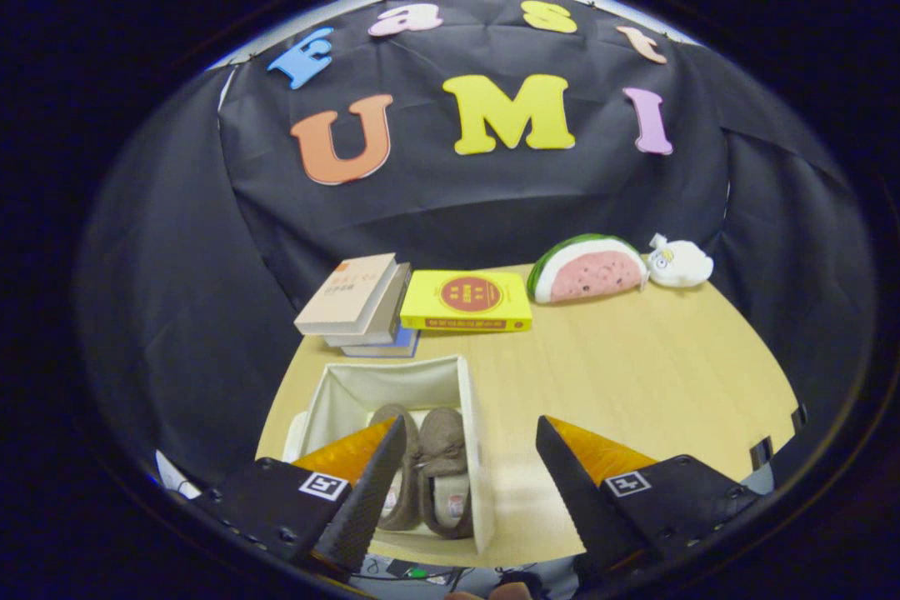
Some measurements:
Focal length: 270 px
The picture puts the white fabric storage box at a depth of 34.7 cm.
End to end, the yellow book spans about 26.9 cm.
The depth of the watermelon-slice plush seen at x=591, y=265 is 55.5 cm.
The yellow book lies at roughly 56.5 cm from the camera.
